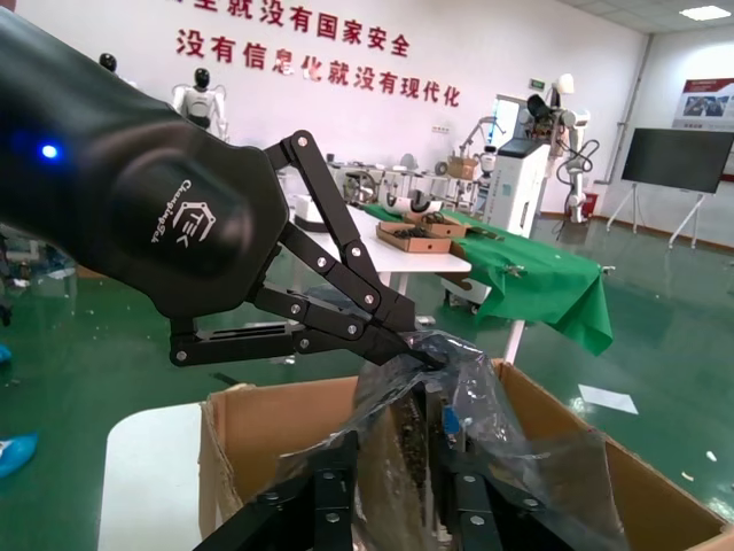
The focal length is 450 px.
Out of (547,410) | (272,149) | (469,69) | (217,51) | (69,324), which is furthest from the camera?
(469,69)

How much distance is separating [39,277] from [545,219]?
612.5 cm

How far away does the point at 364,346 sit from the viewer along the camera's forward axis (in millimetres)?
206

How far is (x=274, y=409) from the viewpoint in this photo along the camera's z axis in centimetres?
39.4

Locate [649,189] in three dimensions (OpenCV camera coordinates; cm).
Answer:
(398.6, -125.8, 633.2)

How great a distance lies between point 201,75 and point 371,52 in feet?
6.946

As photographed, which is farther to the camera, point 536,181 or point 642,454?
point 536,181

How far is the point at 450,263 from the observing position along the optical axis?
1.578 metres

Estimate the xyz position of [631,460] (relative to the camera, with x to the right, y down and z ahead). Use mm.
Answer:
(209, 145, 354)

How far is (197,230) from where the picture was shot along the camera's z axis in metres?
0.176

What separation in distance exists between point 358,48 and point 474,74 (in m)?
1.721

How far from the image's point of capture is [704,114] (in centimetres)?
581.4

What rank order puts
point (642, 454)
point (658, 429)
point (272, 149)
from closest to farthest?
point (272, 149) → point (642, 454) → point (658, 429)

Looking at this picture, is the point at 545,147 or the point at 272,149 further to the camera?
the point at 545,147

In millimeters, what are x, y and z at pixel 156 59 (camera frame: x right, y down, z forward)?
(-2337, -2407, 4885)

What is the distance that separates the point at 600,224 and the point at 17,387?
7761mm

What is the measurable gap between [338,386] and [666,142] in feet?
23.164

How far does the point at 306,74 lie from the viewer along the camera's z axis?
5493mm

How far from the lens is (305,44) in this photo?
5371mm

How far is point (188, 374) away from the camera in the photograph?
2089 millimetres

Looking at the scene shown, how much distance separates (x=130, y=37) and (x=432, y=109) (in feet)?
12.278

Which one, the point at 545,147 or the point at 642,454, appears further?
the point at 545,147

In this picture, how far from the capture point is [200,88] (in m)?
4.911
